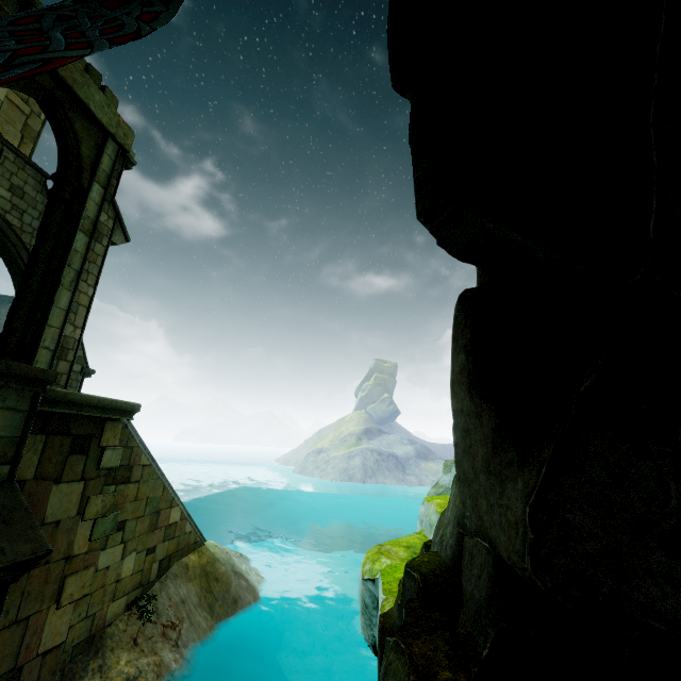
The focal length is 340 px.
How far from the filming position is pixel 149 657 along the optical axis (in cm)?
677

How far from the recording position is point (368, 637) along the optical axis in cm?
609

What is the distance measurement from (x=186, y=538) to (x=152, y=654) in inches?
107

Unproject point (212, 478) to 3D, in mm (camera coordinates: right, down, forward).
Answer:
(-27112, 29138, 72000)

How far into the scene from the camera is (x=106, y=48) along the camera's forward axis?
315cm

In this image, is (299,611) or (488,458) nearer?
(488,458)

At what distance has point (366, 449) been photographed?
163 feet

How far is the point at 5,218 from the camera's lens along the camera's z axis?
1034cm

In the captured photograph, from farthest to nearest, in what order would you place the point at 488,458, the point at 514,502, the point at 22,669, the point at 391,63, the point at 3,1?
1. the point at 3,1
2. the point at 22,669
3. the point at 391,63
4. the point at 488,458
5. the point at 514,502

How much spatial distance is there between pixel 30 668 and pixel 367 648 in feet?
24.1

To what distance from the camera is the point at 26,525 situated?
4086mm

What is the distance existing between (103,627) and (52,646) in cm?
118

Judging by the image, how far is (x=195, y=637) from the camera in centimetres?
780

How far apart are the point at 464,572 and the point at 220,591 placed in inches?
365

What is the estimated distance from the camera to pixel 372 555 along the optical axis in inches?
262

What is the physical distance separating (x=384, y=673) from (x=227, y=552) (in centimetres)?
1017

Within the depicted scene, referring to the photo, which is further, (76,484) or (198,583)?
(198,583)

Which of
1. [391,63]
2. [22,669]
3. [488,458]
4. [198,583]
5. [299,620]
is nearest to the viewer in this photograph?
[488,458]

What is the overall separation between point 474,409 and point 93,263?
33.5ft

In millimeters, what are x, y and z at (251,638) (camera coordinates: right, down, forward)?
(-2326, 7814, 8914)

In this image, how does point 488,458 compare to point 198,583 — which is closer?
point 488,458

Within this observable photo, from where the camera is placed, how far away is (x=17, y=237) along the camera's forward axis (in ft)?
35.2

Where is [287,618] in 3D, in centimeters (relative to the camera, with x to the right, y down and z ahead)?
(-155, 820, 1003)
